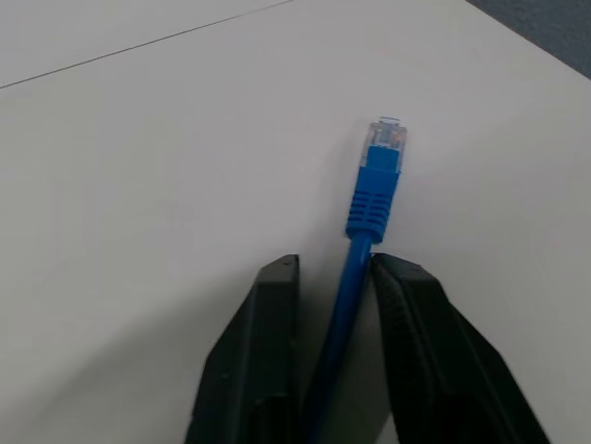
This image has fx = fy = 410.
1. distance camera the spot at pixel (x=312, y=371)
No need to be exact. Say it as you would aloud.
four inches
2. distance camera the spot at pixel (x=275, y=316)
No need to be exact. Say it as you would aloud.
three inches
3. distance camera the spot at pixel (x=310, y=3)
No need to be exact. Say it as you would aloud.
seven inches
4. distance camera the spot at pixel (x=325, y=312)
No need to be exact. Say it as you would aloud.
four inches
